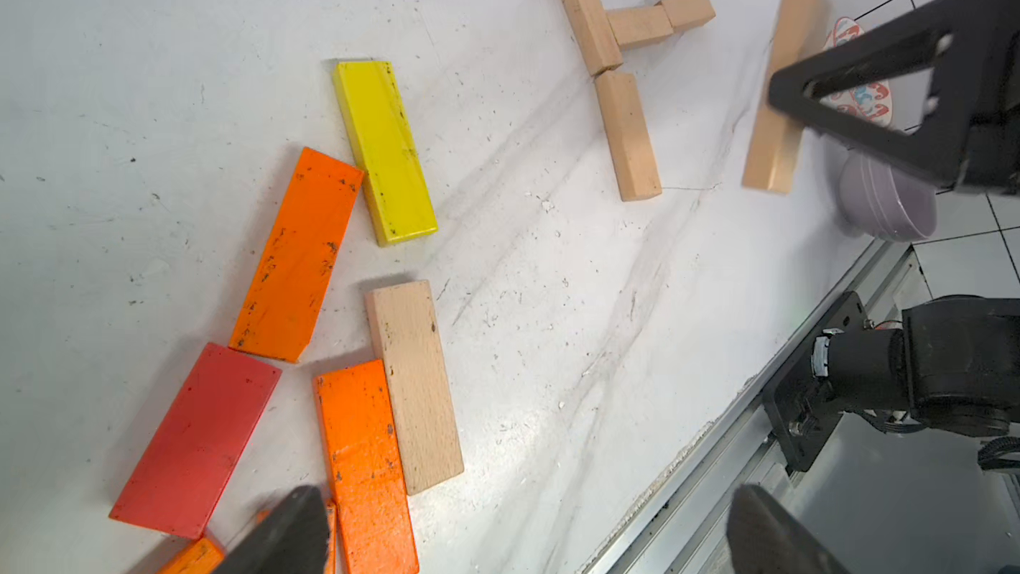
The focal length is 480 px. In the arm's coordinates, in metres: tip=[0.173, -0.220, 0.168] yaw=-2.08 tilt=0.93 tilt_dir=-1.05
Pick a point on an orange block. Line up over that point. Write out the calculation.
Orange block: pixel (365, 480)
Going straight down, the gripper lands at: (333, 443)
Error right in the picture ≈ 0.015 m
Error up in the picture ≈ -0.015 m
Picture right, in the arm's axes = (cos(yaw), sin(yaw)) = (cos(-2.08), sin(-2.08)) = (-0.487, -0.873)
Picture up, in the arm's axes = (-sin(yaw), cos(yaw)) = (0.873, -0.487)
Move = error right * picture right + error up * picture up = 0.015 * (-0.487, -0.873) + (-0.015) * (0.873, -0.487) = (-0.020, -0.006) m
Goal = tip + move = (0.173, -0.220) + (-0.020, -0.006) = (0.153, -0.226) m
Length of the move = sqrt((-0.020)^2 + (-0.006)^2) = 0.021 m
Lined up already (within 0.02 m)? 0.021 >= 0.02, so no
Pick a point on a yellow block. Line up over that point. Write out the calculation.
Yellow block: pixel (365, 82)
Going straight down, the gripper lands at: (333, 443)
Error right in the picture ≈ -0.002 m
Error up in the picture ≈ 0.161 m
Picture right, in the arm's axes = (cos(yaw), sin(yaw)) = (cos(-2.08), sin(-2.08)) = (-0.487, -0.873)
Picture up, in the arm's axes = (-sin(yaw), cos(yaw)) = (0.873, -0.487)
Move = error right * picture right + error up * picture up = -0.002 * (-0.487, -0.873) + 0.161 * (0.873, -0.487) = (0.142, -0.077) m
Goal = tip + move = (0.173, -0.220) + (0.142, -0.077) = (0.315, -0.297) m
Length of the move = sqrt(0.142^2 + (-0.077)^2) = 0.162 m
Lined up already (within 0.02 m)? 0.162 >= 0.02, so no
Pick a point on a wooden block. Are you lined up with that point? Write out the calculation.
Wooden block: pixel (279, 312)
Going straight down, the gripper lands at: (333, 443)
Error right in the picture ≈ -0.028 m
Error up in the picture ≈ 0.050 m
Picture right, in the arm's axes = (cos(yaw), sin(yaw)) = (cos(-2.08), sin(-2.08)) = (-0.487, -0.873)
Picture up, in the arm's axes = (-sin(yaw), cos(yaw)) = (0.873, -0.487)
Move = error right * picture right + error up * picture up = -0.028 * (-0.487, -0.873) + 0.050 * (0.873, -0.487) = (0.057, 0.000) m
Goal = tip + move = (0.173, -0.220) + (0.057, 0.000) = (0.230, -0.220) m
Length of the move = sqrt(0.057^2 + 0.000^2) = 0.057 m
Lined up (within 0.02 m)? 0.057 >= 0.02, so no
